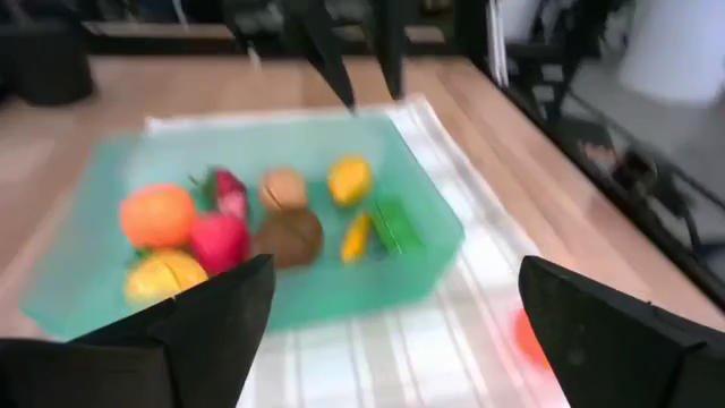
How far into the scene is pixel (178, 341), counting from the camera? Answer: 2.5 inches
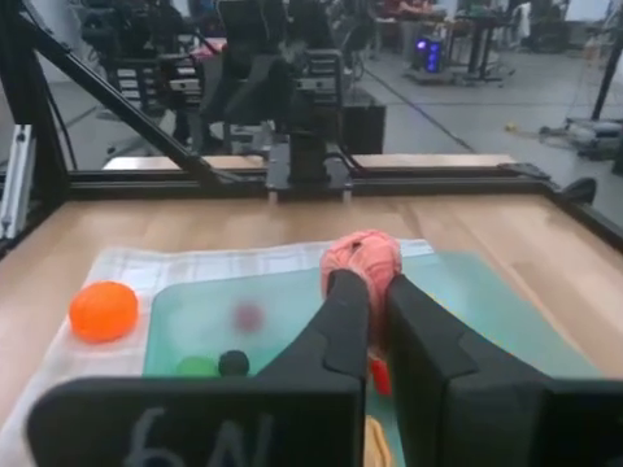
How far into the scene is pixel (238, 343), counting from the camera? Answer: 13.3 inches
